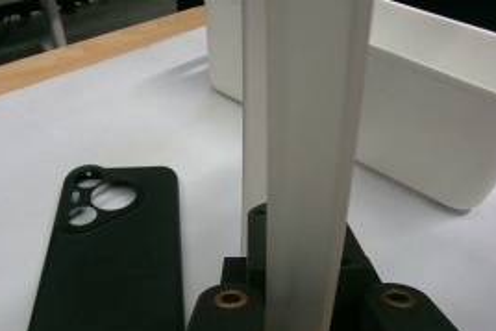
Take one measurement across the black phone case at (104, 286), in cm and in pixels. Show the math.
Physical span ≈ 7.5 cm
Edge pixels: (39, 286), (180, 286)
Apparent span = 180 − 39 = 141 px
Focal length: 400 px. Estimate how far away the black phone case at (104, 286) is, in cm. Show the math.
Distance from the camera = focal length × physical span ÷ apparent span = 400 × 7.5 ÷ 141 = 21.3 cm
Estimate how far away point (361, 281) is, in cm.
8.4
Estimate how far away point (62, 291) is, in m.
0.21
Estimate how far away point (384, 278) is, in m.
0.25
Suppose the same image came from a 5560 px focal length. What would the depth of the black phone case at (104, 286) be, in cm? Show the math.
Distance from the camera = focal length × physical span ÷ apparent span = 5560 × 7.5 ÷ 141 = 295.7 cm
